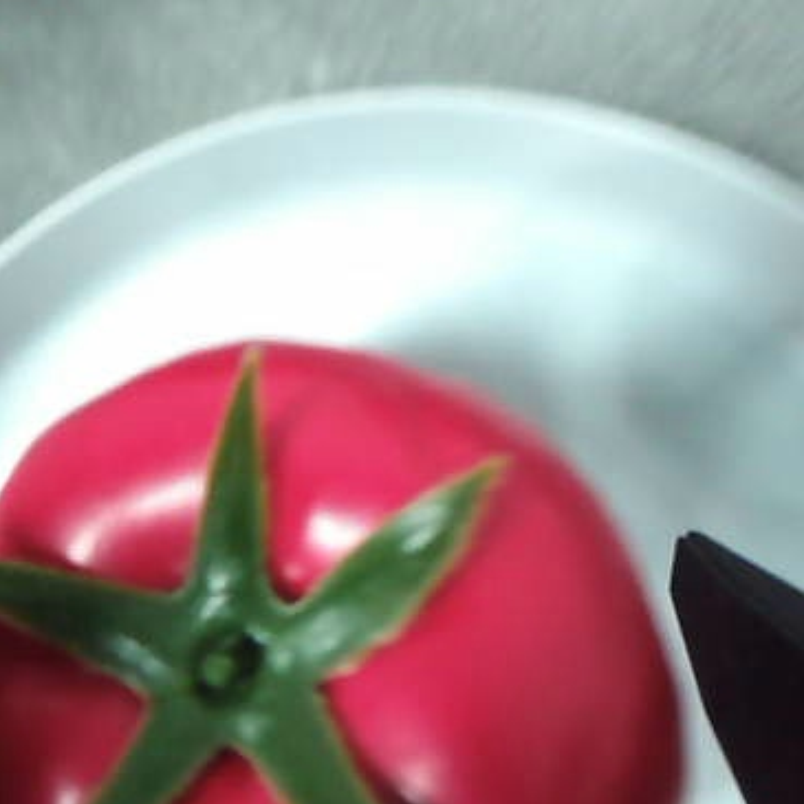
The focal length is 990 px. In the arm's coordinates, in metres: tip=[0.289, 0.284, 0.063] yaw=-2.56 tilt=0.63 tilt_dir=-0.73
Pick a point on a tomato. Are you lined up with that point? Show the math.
Tomato: at (313, 642)
Where the gripper would land if it went straight down: (338, 568)
Offset right in the image ~ 0.004 m
Offset up in the image ~ -0.007 m
Image right, in the arm's axes = (cos(yaw), sin(yaw)) = (cos(-2.56), sin(-2.56)) = (-0.836, -0.549)
Image up, in the arm's axes = (-sin(yaw), cos(yaw)) = (0.549, -0.836)
Move = offset right * image right + offset up * image up = 0.004 * (-0.836, -0.549) + (-0.007) * (0.549, -0.836) = (-0.007, 0.004) m
Goal = tip + move = (0.289, 0.284) + (-0.007, 0.004) = (0.282, 0.288) m
Distance to move = sqrt((-0.007)**2 + 0.004**2) = 0.008 m
Lined up (within 0.02 m)? 0.008 < 0.02, so yes
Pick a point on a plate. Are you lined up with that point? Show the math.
Plate: at (490, 225)
Where the gripper would land if it went straight down: (338, 568)
Offset right in the image ~ 0.020 m
Offset up in the image ~ 0.052 m
Image right, in the arm's axes = (cos(yaw), sin(yaw)) = (cos(-2.56), sin(-2.56)) = (-0.836, -0.549)
Image up, in the arm's axes = (-sin(yaw), cos(yaw)) = (0.549, -0.836)
Move = offset right * image right + offset up * image up = 0.020 * (-0.836, -0.549) + 0.052 * (0.549, -0.836) = (0.012, -0.054) m
Goal = tip + move = (0.289, 0.284) + (0.012, -0.054) = (0.301, 0.230) m
Distance to move = sqrt(0.012**2 + (-0.054)**2) = 0.055 m
Lined up (within 0.02 m)? 0.055 >= 0.02, so no
